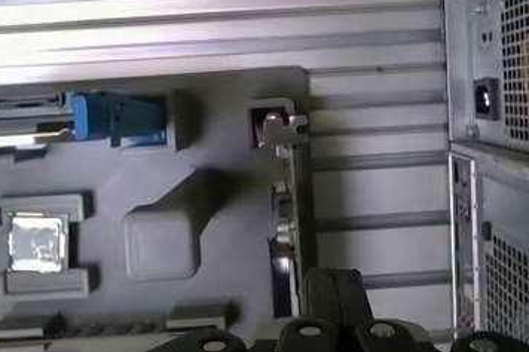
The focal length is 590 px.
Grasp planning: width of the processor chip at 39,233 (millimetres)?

36 mm or so.

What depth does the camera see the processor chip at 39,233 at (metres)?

0.361 m.

